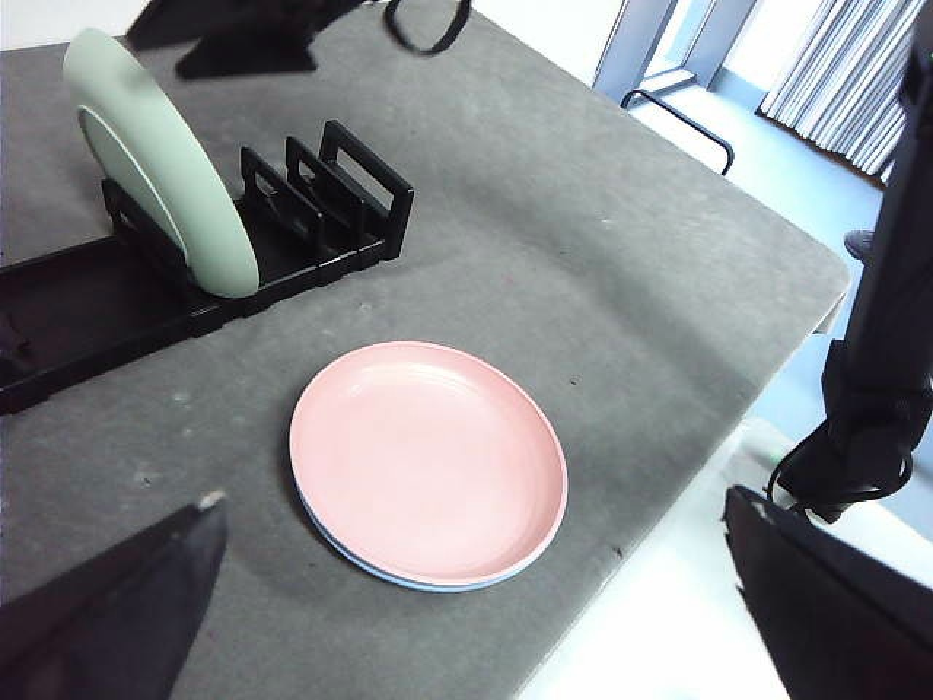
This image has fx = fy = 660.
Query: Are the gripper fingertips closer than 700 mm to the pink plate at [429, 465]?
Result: yes
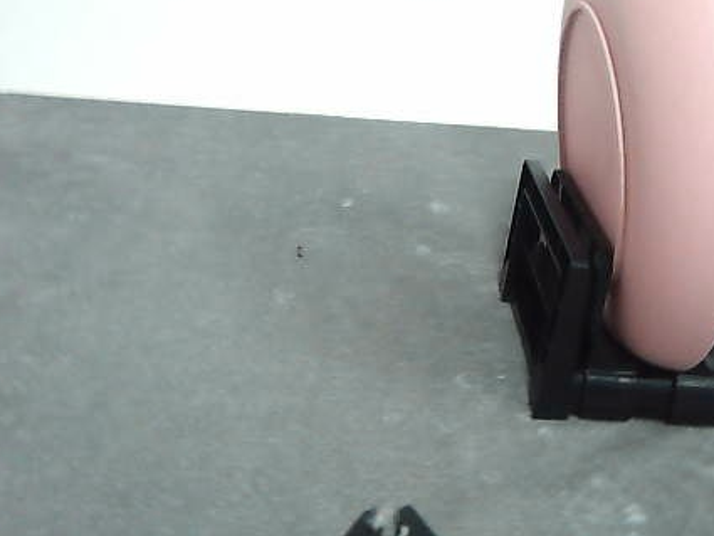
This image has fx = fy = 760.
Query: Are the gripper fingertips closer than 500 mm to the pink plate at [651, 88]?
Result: yes
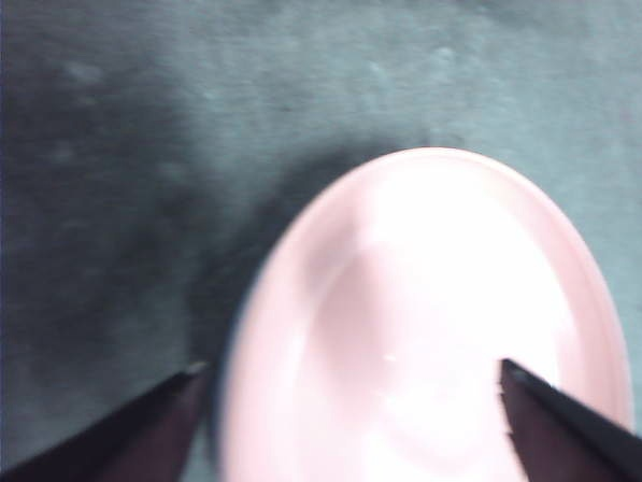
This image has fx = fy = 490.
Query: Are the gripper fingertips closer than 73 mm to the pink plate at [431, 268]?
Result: no
